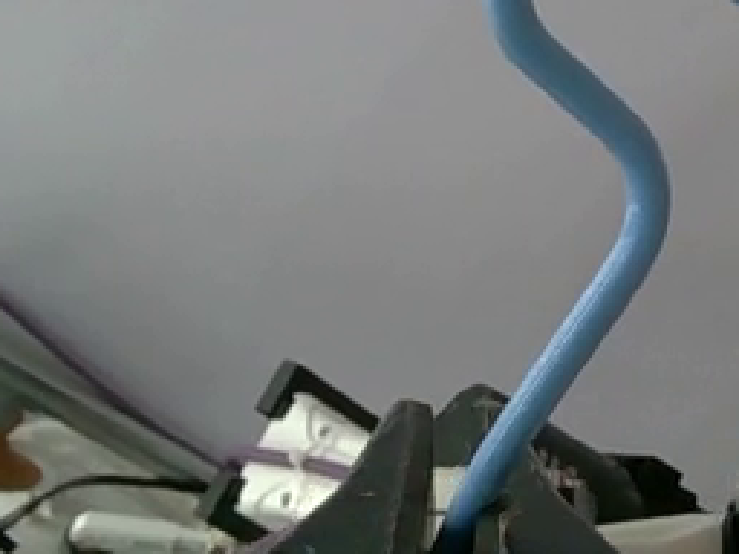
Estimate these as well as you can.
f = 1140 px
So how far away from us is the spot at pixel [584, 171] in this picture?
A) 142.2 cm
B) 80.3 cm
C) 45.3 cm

B

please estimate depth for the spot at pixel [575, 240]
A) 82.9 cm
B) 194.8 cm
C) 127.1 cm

A

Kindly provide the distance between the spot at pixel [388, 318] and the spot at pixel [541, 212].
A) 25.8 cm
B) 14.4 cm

B

